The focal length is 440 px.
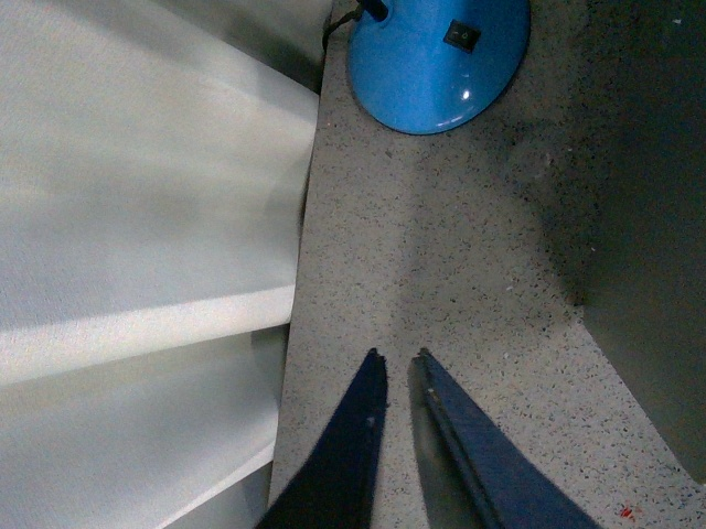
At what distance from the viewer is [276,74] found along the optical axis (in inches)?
13.89

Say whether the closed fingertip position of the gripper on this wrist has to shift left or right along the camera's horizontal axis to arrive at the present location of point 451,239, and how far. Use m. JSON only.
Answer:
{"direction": "right", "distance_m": 0.066}

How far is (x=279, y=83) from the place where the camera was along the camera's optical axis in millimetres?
350

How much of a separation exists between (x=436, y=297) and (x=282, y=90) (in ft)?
0.667

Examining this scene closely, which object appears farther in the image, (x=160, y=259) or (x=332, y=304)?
(x=332, y=304)

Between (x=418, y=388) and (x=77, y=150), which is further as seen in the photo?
(x=77, y=150)

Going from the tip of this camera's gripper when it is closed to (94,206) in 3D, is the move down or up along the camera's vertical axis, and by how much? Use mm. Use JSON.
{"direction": "up", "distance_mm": 61}

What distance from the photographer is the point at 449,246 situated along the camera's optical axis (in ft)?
1.094

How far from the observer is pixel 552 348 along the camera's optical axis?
298mm

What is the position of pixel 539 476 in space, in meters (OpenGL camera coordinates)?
(0.028, -0.031, -0.066)

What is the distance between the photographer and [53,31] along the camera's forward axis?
20.1cm

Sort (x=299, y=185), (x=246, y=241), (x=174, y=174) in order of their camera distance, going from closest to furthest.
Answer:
1. (x=174, y=174)
2. (x=246, y=241)
3. (x=299, y=185)

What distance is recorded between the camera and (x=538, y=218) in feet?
0.987

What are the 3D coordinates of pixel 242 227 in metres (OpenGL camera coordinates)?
(-0.095, 0.037, -0.377)

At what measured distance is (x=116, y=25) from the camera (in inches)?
8.67

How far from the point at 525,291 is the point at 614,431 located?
0.341 ft

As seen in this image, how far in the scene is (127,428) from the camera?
30.4 cm

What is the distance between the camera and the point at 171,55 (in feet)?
0.828

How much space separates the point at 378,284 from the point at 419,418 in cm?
27.4

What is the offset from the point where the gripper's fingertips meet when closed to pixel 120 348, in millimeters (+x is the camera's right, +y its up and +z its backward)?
(-149, -26, -163)

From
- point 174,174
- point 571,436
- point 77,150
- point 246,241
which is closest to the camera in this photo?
point 77,150

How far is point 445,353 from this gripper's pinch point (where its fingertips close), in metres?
0.246

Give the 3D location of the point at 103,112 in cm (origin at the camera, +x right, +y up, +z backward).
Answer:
(-14.5, 9.2, -25.4)

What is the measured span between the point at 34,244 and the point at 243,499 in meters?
0.334

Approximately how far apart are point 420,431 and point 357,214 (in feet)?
0.966

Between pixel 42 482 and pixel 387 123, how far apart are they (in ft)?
1.086

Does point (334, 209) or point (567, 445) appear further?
point (334, 209)
